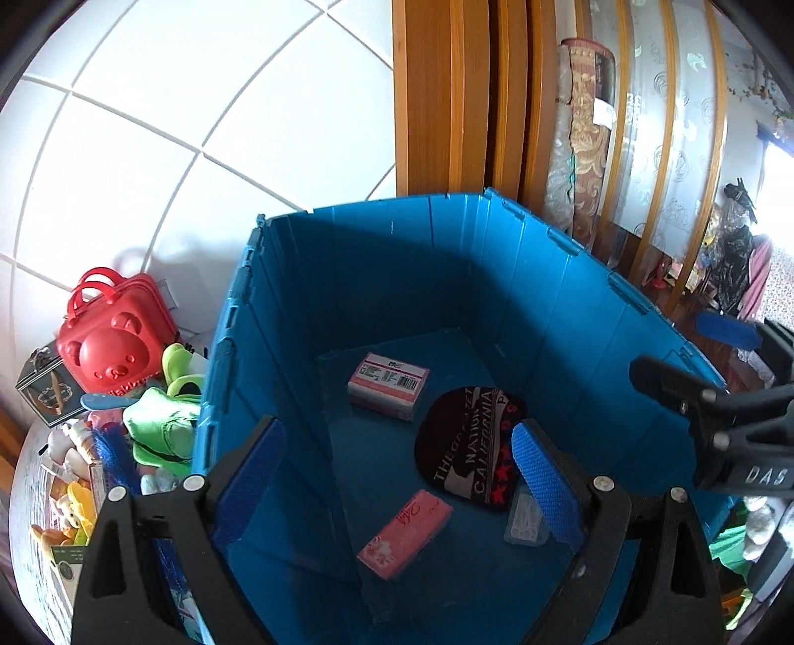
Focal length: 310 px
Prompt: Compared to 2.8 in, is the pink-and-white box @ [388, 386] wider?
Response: Yes.

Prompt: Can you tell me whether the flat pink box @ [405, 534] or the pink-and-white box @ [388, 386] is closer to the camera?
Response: The flat pink box.

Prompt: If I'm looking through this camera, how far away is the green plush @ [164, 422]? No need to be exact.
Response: 35 cm.

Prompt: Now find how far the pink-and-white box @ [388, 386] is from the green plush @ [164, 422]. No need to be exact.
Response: 36 cm.

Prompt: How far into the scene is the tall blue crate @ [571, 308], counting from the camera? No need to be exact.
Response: 34 cm.

